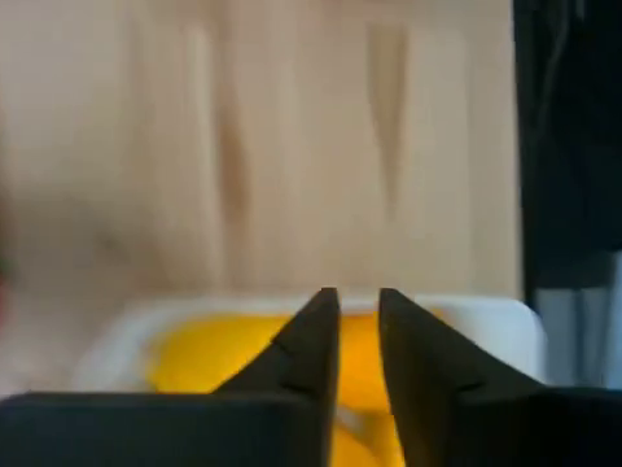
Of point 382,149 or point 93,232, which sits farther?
point 382,149

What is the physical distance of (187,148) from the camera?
0.664ft

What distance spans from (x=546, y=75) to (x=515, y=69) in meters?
0.029

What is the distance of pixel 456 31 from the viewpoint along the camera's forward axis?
279 mm

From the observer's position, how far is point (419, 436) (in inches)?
2.90

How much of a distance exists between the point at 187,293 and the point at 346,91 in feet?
0.465

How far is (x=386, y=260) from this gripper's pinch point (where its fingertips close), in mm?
151

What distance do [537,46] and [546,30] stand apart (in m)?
0.011

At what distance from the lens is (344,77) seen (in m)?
0.240

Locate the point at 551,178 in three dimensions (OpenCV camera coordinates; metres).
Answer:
(0.191, -0.044, 0.326)

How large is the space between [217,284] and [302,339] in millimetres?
142

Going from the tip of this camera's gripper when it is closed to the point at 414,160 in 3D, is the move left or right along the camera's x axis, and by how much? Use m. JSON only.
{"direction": "right", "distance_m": 0.052}

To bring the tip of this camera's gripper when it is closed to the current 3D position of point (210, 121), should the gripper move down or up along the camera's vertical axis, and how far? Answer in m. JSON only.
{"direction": "up", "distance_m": 0.075}

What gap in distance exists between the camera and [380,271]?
10.02 inches

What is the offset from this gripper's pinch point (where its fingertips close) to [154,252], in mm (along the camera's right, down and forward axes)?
(-86, -11, 87)

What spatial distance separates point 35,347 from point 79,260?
1.54 inches

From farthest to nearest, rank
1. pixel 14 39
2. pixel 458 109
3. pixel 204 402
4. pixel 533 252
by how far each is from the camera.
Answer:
pixel 533 252, pixel 458 109, pixel 14 39, pixel 204 402

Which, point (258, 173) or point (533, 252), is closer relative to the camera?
point (258, 173)

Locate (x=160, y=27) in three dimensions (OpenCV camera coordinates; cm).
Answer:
(-7.0, -9.5, 19.6)

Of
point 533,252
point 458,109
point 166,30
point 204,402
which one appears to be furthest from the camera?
point 533,252

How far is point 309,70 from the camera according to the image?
0.756ft

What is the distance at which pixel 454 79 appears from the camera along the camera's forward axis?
279mm

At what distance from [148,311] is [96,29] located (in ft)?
0.415

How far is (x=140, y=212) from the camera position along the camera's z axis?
0.193m

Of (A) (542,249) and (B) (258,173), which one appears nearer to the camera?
(B) (258,173)

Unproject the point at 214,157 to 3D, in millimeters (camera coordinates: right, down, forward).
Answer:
(-47, -37, 208)

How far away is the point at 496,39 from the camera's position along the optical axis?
0.973 ft
